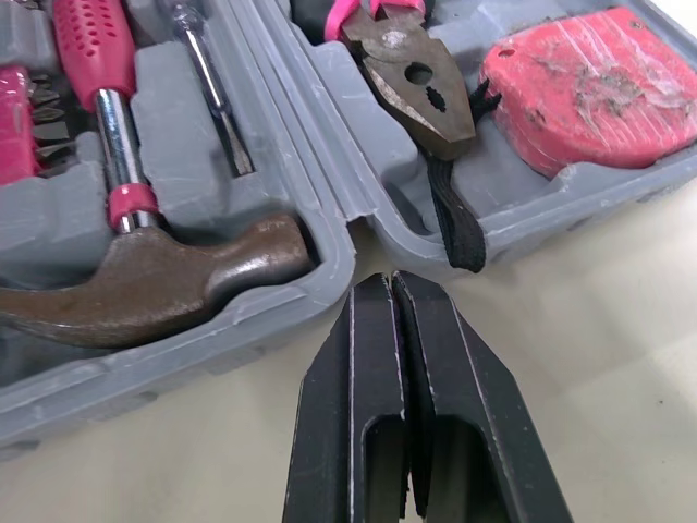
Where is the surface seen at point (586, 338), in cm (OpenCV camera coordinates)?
(6.0, 1.9, 10.8)

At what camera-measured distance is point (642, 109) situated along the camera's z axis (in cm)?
11.8

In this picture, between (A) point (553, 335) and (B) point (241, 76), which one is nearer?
(A) point (553, 335)

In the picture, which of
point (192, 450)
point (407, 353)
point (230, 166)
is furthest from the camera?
point (230, 166)

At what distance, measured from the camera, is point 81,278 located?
0.108 meters

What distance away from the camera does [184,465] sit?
95mm

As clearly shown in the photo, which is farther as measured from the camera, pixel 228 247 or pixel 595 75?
pixel 595 75

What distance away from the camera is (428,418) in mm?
60

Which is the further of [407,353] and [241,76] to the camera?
[241,76]

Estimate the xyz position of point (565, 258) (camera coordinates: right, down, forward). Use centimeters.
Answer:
(5.9, -0.1, 11.6)

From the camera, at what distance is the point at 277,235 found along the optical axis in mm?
103

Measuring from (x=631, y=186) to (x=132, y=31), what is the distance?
167 mm

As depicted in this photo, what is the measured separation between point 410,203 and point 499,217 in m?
0.023

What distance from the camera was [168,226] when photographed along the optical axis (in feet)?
0.361

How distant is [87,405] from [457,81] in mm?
128

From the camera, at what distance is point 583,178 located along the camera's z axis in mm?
114

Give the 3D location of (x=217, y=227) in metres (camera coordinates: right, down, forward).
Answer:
(-0.035, -0.009, 0.112)

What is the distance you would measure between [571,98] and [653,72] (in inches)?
1.09

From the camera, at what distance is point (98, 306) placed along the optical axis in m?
0.093

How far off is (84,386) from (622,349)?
126 mm

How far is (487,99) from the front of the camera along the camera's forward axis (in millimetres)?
129

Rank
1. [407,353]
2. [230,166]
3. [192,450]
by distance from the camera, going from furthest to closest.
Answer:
[230,166], [192,450], [407,353]

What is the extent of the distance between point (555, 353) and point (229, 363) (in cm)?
8.0
